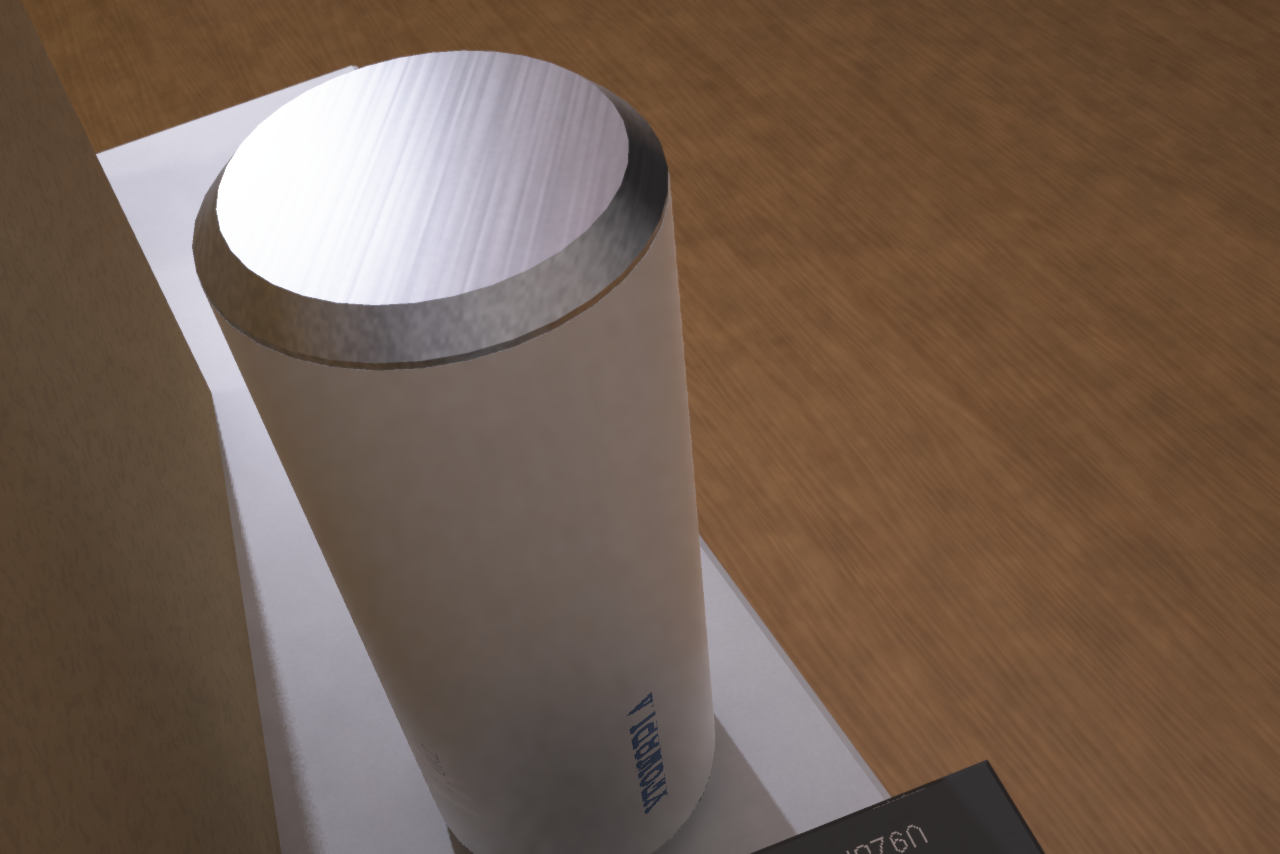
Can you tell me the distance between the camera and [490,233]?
0.130 metres

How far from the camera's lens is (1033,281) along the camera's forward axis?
1507 mm

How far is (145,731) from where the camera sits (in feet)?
0.557

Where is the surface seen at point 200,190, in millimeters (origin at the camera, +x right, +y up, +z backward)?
(-127, 68, -367)

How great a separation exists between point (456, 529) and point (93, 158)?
15.6cm

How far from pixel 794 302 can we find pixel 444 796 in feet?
4.411

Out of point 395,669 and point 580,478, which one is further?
point 395,669

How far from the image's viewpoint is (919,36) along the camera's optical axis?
187.7 centimetres

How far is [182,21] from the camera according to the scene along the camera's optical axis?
2090 mm

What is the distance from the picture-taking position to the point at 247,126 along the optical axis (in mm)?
387

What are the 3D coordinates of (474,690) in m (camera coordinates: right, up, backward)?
(-0.022, -0.035, -0.170)

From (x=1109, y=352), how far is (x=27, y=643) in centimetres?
141.7

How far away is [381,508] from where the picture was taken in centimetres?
14.2

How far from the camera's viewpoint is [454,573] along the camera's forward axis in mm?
150

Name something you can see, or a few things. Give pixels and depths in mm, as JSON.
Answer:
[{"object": "can", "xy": [486, 428], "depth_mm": 132}]

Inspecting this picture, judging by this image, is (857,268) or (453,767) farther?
(857,268)

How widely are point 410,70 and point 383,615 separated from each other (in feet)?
0.223

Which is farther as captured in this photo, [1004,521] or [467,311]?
[1004,521]
